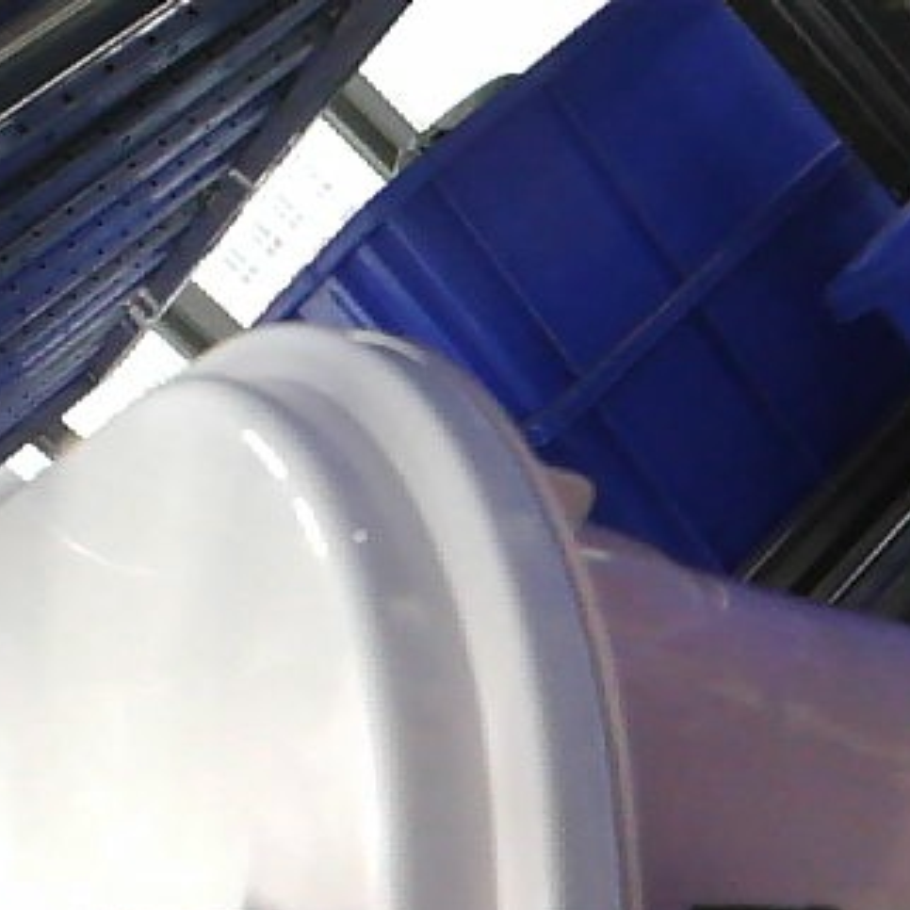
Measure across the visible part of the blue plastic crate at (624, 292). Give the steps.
True span ≈ 30.1 cm
Opposite edges: (460, 128), (816, 484)
Span in the image = √((816 - 460)² + (484 - 128)²) = 503 px
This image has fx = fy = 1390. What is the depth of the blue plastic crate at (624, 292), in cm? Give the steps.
Depth = focal length × true span / span in the image = 1390 × 30.1 / 503 = 83.2 cm
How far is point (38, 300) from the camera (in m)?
1.21
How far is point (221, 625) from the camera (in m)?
0.13
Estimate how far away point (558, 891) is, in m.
0.10
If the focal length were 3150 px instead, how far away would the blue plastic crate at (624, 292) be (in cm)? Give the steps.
Depth = focal length × true span / span in the image = 3150 × 30.1 / 503 = 188.5 cm
